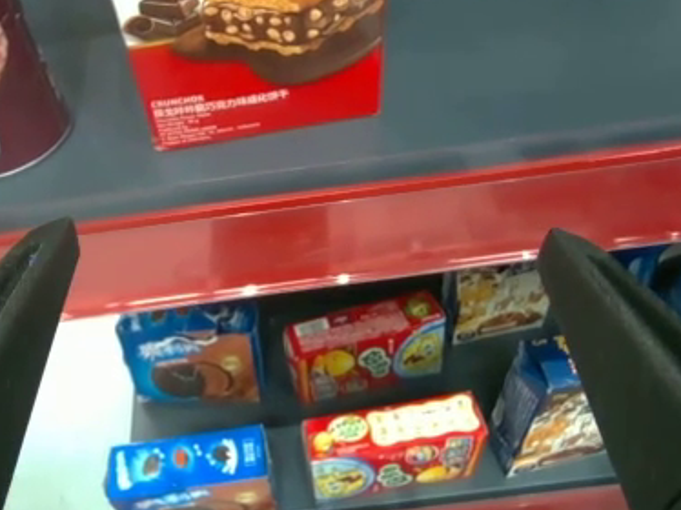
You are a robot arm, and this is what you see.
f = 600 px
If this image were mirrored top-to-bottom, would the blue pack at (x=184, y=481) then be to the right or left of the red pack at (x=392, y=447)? Left
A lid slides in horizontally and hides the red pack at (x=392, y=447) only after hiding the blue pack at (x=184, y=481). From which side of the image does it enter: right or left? Left
